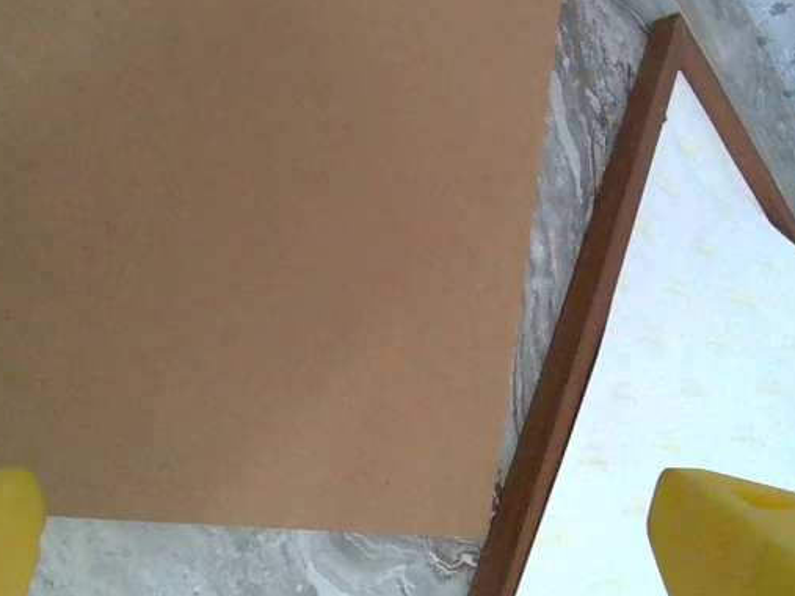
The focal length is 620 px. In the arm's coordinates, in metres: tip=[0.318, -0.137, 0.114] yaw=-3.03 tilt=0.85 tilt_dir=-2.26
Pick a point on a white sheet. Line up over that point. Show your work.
White sheet: at (711, 380)
Going straight down, the gripper lands at: (120, 426)
Offset right in the picture ≈ 0.377 m
Offset up in the picture ≈ -0.005 m, after correcting for the viewing angle (in raw pixels, the point is above the landing spot)
Picture right, in the arm's axes = (cos(yaw), sin(yaw)) = (cos(-3.03), sin(-3.03)) = (-0.994, -0.111)
Picture up, in the arm's axes = (-sin(yaw), cos(yaw)) = (0.111, -0.994)
Move = offset right × picture right + offset up × picture up = 0.377 × (-0.994, -0.111) + (-0.005) × (0.111, -0.994) = (-0.375, -0.037) m
Goal = tip + move = (0.318, -0.137) + (-0.375, -0.037) = (-0.057, -0.174) m
Length of the move = √((-0.375)² + (-0.037)²) = 0.377 m
Already lined up (within 0.02 m)? 0.377 ≥ 0.02, so no
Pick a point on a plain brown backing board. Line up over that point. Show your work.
Plain brown backing board: at (184, 162)
Going straight down, the gripper lands at: (120, 426)
Offset right in the picture ≈ 0.016 m
Offset up in the picture ≈ 0.077 m
Picture right, in the arm's axes = (cos(yaw), sin(yaw)) = (cos(-3.03), sin(-3.03)) = (-0.994, -0.111)
Picture up, in the arm's axes = (-sin(yaw), cos(yaw)) = (0.111, -0.994)
Move = offset right × picture right + offset up × picture up = 0.016 × (-0.994, -0.111) + 0.077 × (0.111, -0.994) = (-0.007, -0.078) m
Goal = tip + move = (0.318, -0.137) + (-0.007, -0.078) = (0.311, -0.215) m
Length of the move = √((-0.007)² + (-0.078)²) = 0.078 m
Already lined up (within 0.02 m)? 0.078 ≥ 0.02, so no
